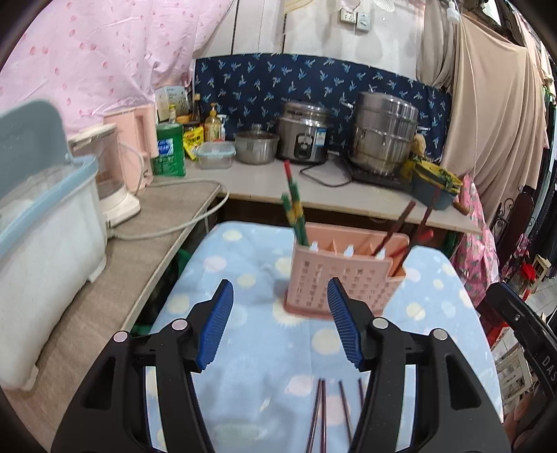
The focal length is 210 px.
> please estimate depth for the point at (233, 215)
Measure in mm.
755 millimeters
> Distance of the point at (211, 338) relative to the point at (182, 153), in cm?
70.7 centimeters
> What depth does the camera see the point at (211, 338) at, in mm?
78 millimeters
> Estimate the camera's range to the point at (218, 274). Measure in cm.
40.0 centimeters
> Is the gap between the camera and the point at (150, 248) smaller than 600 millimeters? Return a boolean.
True
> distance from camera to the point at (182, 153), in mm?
646 millimeters
